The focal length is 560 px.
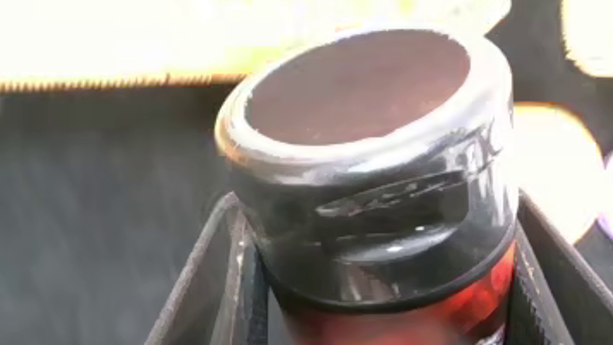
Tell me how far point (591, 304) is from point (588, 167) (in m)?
0.18

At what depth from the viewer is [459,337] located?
0.311ft

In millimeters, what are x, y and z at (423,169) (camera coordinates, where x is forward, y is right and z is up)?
(76, 16, 0)

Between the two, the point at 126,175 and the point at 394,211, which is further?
the point at 126,175

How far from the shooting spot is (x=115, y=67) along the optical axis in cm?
23.5

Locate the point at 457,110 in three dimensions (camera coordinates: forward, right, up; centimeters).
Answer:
(7.8, 2.1, 0.9)

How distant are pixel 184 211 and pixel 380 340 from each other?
0.17m

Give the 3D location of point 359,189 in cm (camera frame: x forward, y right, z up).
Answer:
(7.7, 0.7, -0.2)

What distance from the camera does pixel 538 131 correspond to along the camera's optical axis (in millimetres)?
237

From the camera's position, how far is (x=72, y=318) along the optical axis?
0.749 ft

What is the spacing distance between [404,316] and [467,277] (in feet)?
0.04

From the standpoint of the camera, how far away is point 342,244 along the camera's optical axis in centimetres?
8.3

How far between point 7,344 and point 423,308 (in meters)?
0.20

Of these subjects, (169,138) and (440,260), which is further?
(169,138)

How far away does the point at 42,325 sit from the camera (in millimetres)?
224

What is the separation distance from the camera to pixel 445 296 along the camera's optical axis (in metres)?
0.09

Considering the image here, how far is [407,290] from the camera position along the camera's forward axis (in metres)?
0.09

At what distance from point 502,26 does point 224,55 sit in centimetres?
15.9

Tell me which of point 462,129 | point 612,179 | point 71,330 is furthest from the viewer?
point 612,179

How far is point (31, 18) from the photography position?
0.23 m

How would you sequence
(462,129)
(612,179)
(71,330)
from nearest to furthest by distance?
1. (462,129)
2. (71,330)
3. (612,179)

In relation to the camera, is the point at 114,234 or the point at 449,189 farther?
the point at 114,234
